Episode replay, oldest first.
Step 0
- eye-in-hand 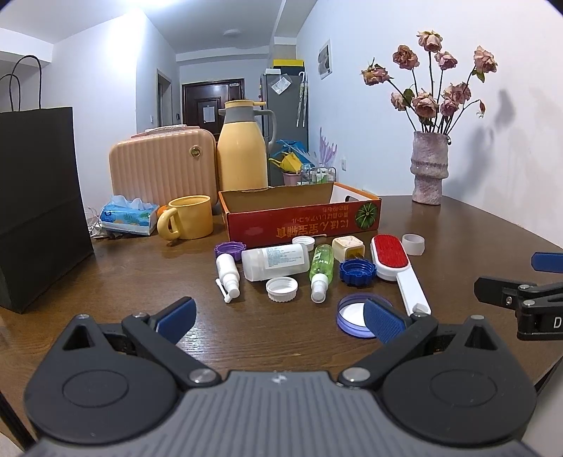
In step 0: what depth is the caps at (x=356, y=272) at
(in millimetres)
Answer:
379 mm
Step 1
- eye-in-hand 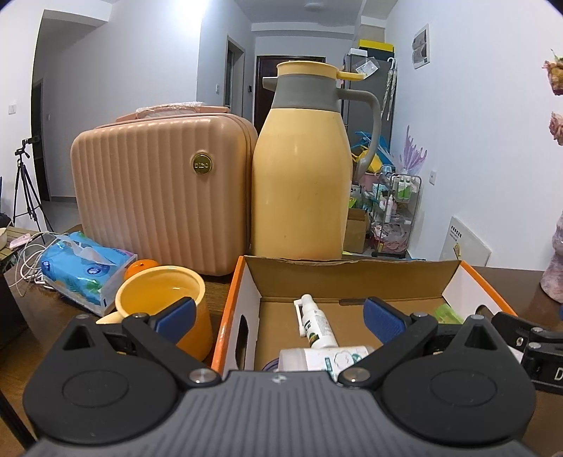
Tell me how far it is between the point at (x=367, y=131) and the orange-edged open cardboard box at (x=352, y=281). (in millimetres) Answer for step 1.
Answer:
2689 mm
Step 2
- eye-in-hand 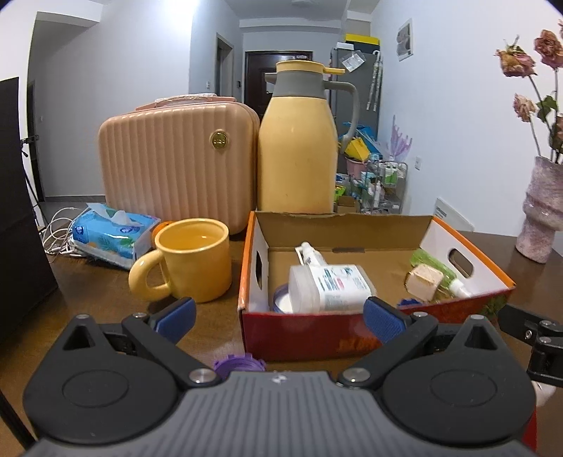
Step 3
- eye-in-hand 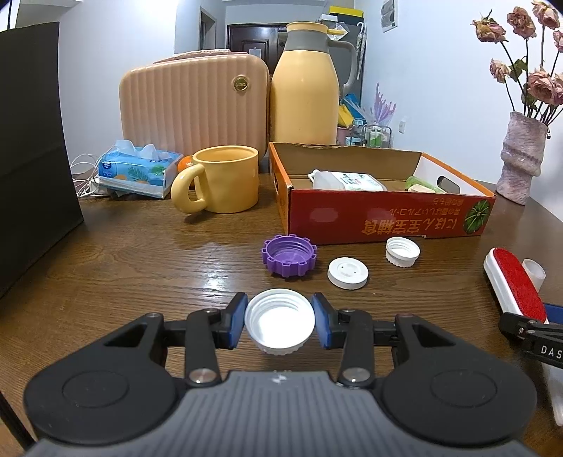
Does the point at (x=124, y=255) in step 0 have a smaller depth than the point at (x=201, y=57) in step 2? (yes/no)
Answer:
yes
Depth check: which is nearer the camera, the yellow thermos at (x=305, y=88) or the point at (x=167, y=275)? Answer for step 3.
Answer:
the point at (x=167, y=275)
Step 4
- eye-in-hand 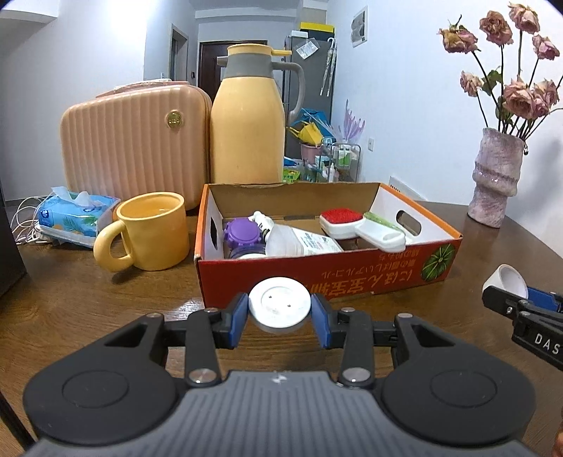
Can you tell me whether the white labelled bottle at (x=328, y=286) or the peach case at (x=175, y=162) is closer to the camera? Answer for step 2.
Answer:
the white labelled bottle
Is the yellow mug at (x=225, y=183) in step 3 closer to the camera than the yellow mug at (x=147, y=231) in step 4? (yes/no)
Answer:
no
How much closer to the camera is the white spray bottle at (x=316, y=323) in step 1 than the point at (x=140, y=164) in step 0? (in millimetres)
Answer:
342 mm
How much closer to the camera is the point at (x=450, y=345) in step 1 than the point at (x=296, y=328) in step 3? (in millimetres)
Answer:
63 mm
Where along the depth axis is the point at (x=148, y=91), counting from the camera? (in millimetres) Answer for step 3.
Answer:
409 mm
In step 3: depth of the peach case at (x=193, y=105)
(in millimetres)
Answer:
435 mm
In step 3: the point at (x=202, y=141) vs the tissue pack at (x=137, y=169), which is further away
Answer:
the point at (x=202, y=141)
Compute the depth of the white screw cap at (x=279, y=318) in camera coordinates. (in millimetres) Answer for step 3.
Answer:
136 mm
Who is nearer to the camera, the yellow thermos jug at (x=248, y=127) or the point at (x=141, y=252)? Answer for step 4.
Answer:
the point at (x=141, y=252)
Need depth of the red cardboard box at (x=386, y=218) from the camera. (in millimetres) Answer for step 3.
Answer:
294 mm
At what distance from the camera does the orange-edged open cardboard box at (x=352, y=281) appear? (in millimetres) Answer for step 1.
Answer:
344 mm
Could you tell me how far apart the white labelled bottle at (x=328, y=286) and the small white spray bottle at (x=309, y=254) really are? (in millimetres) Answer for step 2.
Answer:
128 mm
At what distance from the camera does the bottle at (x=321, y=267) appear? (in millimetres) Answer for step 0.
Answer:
359 mm
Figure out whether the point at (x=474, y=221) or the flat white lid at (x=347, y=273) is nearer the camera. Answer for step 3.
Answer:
the flat white lid at (x=347, y=273)
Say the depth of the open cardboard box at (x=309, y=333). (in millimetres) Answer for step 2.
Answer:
219 mm
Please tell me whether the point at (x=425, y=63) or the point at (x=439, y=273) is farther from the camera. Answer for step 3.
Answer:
the point at (x=425, y=63)
